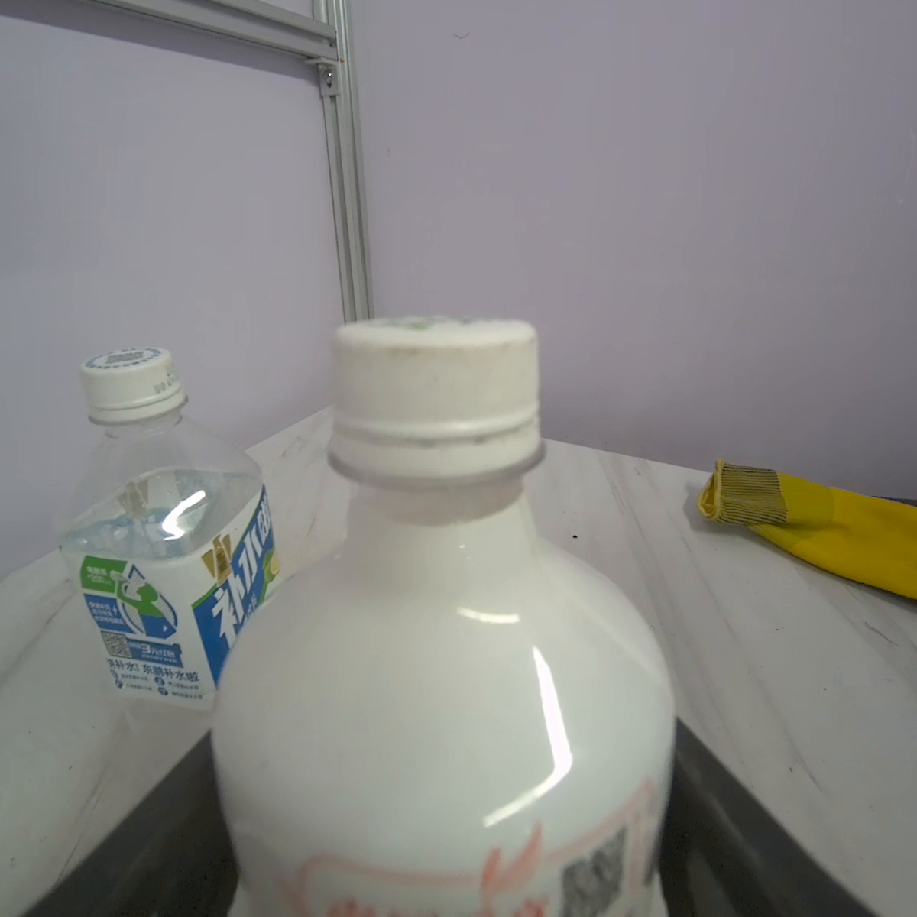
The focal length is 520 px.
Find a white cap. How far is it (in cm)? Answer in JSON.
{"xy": [436, 393], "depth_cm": 6.4}
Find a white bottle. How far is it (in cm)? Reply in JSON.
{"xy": [442, 733], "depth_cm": 6.0}
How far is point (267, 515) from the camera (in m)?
0.229
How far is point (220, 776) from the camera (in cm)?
6.9
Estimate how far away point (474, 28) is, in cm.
53.6
